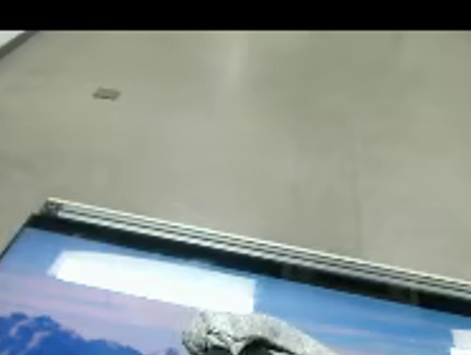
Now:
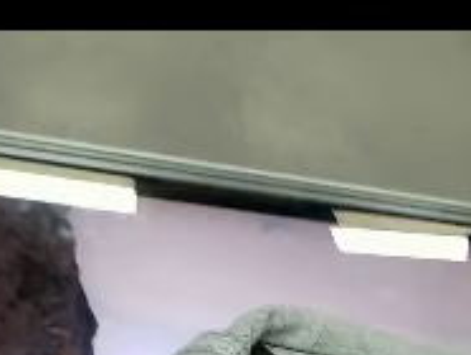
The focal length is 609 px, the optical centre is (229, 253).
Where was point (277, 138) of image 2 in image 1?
[392, 231]
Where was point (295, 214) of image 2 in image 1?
[404, 297]
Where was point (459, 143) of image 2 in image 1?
out of view
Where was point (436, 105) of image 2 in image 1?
out of view
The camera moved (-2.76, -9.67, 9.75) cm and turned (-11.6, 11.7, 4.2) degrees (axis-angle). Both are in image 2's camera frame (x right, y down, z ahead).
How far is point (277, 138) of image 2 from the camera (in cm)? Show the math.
In image 1: (392, 231)
Lens distortion: small
Corrected for the turn = (392, 231) rotated by (11.6, -11.7, -4.2) degrees = (260, 100)
Shift in y = 100 - 138 = -38 px
Pixels from centre = 100 - 253 = -153 px
Depth = (focal length * move down - pixels from centre * move ahead) / shift = (609 * (-9.67) - (-153) * 9.75) / (-38) = (-5889.03 - (-1491.75)) / (-38) = -4397.28 / (-38) = 115.7 cm
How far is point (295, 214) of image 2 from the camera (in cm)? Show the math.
In image 1: (404, 297)
Lens distortion: small
Corrected for the turn = (404, 297) rotated by (11.6, -11.7, -4.2) degrees = (274, 165)
Shift in y = 165 - 214 = -49 px
Pixels from centre = 165 - 253 = -88 px
Depth = (focal length * move down - pixels from centre * move ahead) / shift = (609 * (-9.67) - (-88) * 9.75) / (-49) = (-5889.03 - (-858)) / (-49) = -5031.03 / (-49) = 102.7 cm
